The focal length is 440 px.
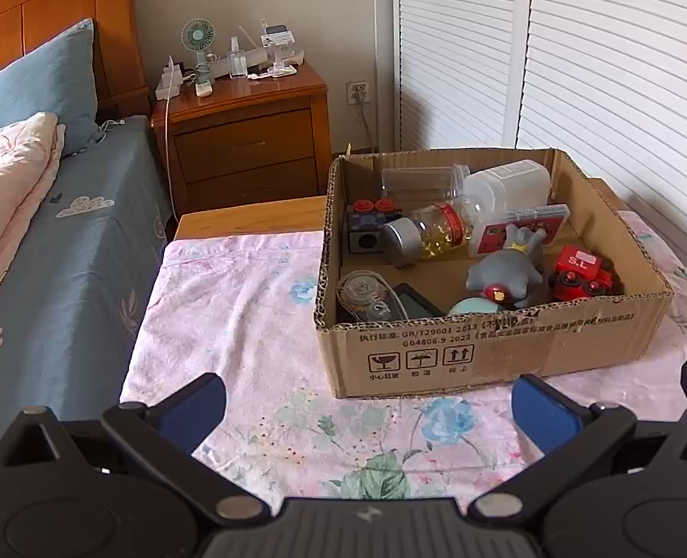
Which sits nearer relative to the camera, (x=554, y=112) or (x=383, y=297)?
(x=383, y=297)

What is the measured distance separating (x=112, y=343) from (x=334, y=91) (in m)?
1.221

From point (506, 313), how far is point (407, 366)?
0.073m

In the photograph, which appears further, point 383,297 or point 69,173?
point 69,173

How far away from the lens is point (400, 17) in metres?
1.282

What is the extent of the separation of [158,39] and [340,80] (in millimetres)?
660

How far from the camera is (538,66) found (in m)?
0.691

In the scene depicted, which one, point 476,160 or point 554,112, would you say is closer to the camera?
point 476,160

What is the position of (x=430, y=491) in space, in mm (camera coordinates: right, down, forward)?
(53, 135, 252)

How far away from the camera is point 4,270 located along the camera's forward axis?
1.995ft

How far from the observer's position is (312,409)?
30.6 cm

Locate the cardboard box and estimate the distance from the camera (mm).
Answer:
[492,349], 273 mm

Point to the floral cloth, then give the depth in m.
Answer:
(268,325), 0.373 m

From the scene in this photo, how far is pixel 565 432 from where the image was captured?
95 millimetres

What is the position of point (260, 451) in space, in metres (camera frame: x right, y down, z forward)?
(-0.058, 0.118, 0.284)

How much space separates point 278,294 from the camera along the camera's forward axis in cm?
40.0

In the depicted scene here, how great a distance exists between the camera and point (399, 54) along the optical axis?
1.374 meters

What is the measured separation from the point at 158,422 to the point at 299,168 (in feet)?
3.916

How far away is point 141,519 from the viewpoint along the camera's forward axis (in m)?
0.054
